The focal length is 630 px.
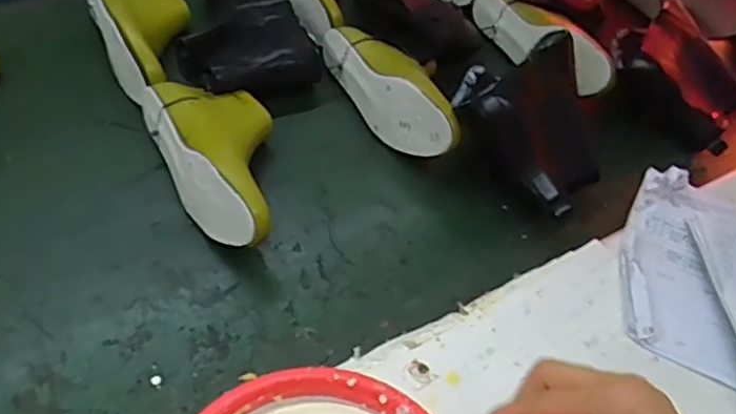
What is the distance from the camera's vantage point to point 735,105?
0.79 meters

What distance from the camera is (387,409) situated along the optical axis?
41.7cm

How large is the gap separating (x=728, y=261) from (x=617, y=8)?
1.815ft

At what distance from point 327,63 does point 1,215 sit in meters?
0.41

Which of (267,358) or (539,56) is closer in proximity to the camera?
(267,358)

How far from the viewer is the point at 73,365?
528mm

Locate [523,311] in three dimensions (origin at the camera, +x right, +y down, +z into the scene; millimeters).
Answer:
(136, 92, 556)

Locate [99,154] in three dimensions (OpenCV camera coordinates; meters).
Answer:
(-0.292, -0.057, 0.688)

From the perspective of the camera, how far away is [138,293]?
577 mm

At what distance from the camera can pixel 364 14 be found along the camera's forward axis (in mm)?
928

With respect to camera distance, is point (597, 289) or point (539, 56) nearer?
point (597, 289)

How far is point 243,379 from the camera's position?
0.42m

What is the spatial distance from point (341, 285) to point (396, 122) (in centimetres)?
21.6

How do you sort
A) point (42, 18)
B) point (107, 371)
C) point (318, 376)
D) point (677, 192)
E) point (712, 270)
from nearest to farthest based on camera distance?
point (318, 376)
point (107, 371)
point (712, 270)
point (677, 192)
point (42, 18)

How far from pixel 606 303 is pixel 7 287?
54.5cm

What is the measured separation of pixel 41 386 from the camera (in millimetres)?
514

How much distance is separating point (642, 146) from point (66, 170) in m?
0.65

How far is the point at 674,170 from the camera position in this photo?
0.65 meters

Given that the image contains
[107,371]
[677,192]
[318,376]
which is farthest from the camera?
[677,192]

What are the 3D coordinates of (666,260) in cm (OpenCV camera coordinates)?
(28.3, 5.0, 59.9)

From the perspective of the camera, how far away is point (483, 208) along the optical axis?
2.228 feet

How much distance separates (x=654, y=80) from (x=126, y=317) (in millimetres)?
639

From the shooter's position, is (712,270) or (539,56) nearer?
(712,270)
